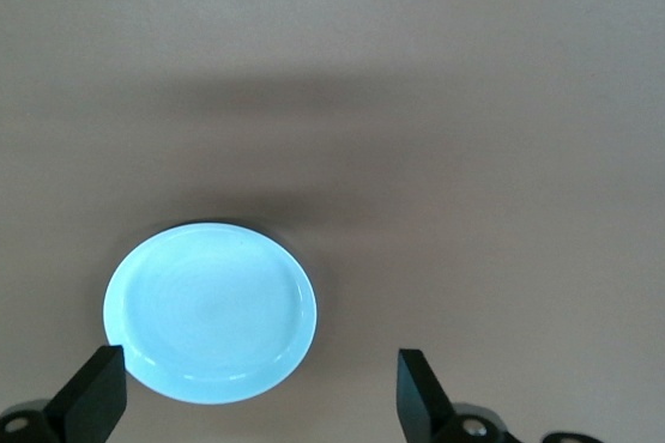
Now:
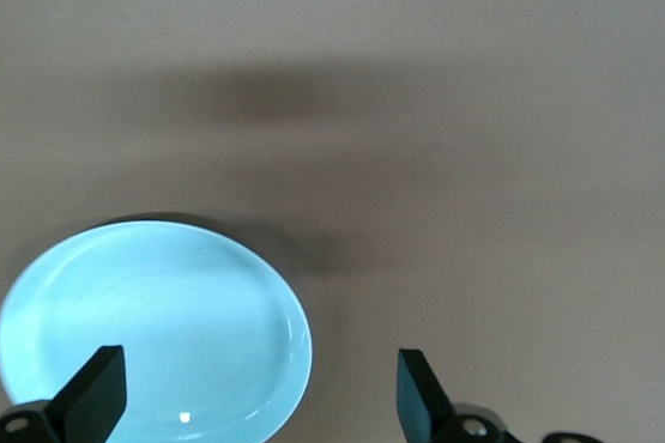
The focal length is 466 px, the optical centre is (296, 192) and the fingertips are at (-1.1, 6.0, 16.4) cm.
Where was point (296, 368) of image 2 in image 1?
[305, 324]
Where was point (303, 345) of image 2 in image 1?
[311, 308]
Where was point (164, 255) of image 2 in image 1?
[210, 247]
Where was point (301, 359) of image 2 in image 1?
[309, 318]
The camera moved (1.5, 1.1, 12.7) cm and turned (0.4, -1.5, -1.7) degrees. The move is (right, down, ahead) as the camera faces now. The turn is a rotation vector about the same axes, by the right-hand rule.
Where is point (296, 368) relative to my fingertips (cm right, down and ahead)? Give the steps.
Same point in image 1: (305, 324)
Lens distortion: small
Without the rotation = (305, 324) rotated by (-0.4, 1.5, 1.7) degrees = (313, 328)
Disparity in y = 328 - 368 = -40 px
Pixels from centre = 328 - 192 = 136 px
Depth = (focal length × move down - pixels from centre × move ahead) / disparity = (466 × 1.1 - 136 × 12.7) / (-40) = (512.6 - 1727.2) / (-40) = -1214.6 / (-40) = 30.4 cm
Right of the camera = (x - centre x) × depth / focal length = (296 - 296) × 30.4 / 466 = 0.0 cm
Down from the camera = (y - centre y) × depth / focal length = (368 - 192) × 30.4 / 466 = 11.5 cm
From the fingertips = (right, down, depth) - fingertips = (0.0, 11.5, 30.4) - (-1.1, 6.0, 16.4) = (1.1, 5.5, 14.0) cm
Between the fingers? no
